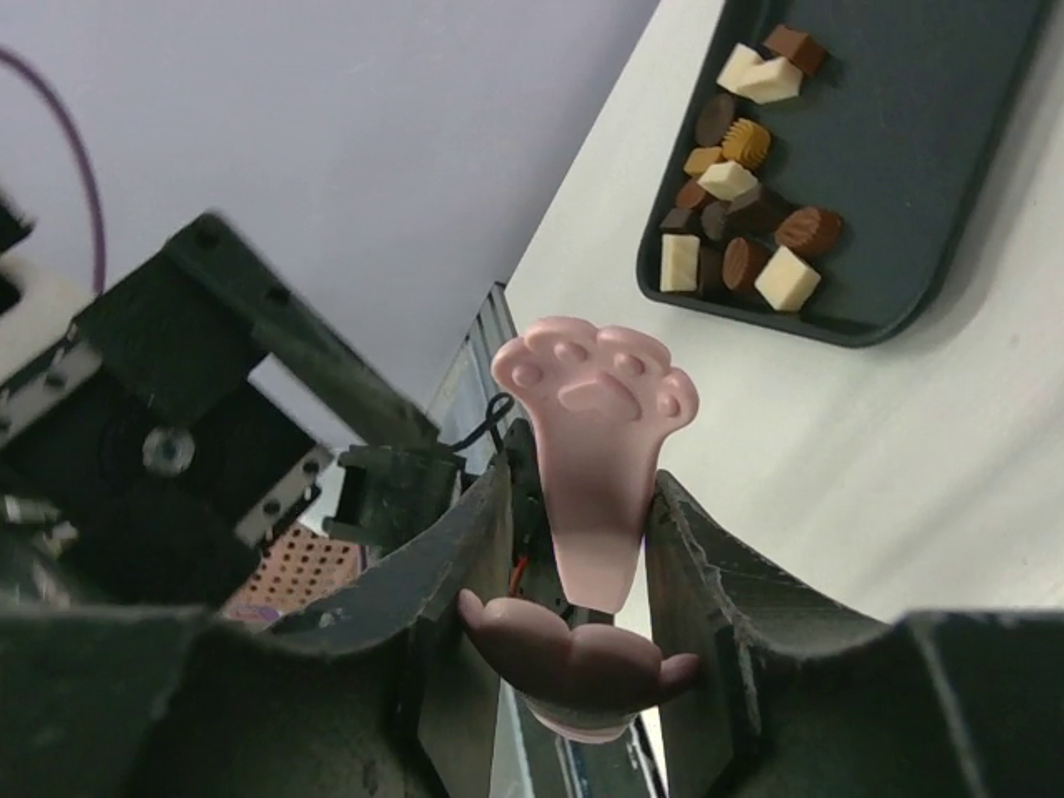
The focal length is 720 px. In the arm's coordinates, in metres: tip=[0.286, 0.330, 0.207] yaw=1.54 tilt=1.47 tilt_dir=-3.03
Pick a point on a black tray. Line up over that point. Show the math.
Black tray: pixel (890, 125)
Spot straight below the gripper: (1044, 605)
Error right in the image ~ 0.000 m
Error up in the image ~ 0.240 m
Image right, in the arm's axes = (cos(yaw), sin(yaw)) = (cos(1.54), sin(1.54)) = (0.031, 1.000)
Image up, in the arm's axes = (-sin(yaw), cos(yaw)) = (-1.000, 0.031)
Move = error right * image right + error up * image up = 0.000 * (0.031, 1.000) + 0.240 * (-1.000, 0.031) = (-0.240, 0.007) m
Target = tip + move = (0.286, 0.330) + (-0.240, 0.007) = (0.046, 0.337) m
Distance to move = sqrt((-0.240)**2 + 0.007**2) = 0.240 m
Lined up to begin with (within 0.02 m)? 0.240 >= 0.02, so no
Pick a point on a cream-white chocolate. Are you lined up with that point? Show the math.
Cream-white chocolate: pixel (787, 281)
Spot straight below the gripper: (1044, 605)
Error right in the image ~ -0.068 m
Error up in the image ~ 0.177 m
Image right, in the arm's axes = (cos(yaw), sin(yaw)) = (cos(1.54), sin(1.54)) = (0.031, 1.000)
Image up, in the arm's axes = (-sin(yaw), cos(yaw)) = (-1.000, 0.031)
Move = error right * image right + error up * image up = -0.068 * (0.031, 1.000) + 0.177 * (-1.000, 0.031) = (-0.179, -0.063) m
Target = tip + move = (0.286, 0.330) + (-0.179, -0.063) = (0.107, 0.267) m
Distance to move = sqrt((-0.179)**2 + (-0.063)**2) = 0.190 m
Lined up (within 0.02 m)? 0.190 >= 0.02, so no
